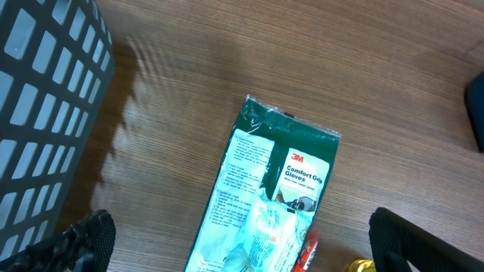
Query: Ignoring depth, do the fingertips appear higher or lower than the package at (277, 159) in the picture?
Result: lower
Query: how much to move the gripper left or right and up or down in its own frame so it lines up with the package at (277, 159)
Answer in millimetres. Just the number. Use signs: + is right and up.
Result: [43, -85]
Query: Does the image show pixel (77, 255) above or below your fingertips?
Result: below
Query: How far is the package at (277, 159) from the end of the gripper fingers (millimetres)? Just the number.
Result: 210
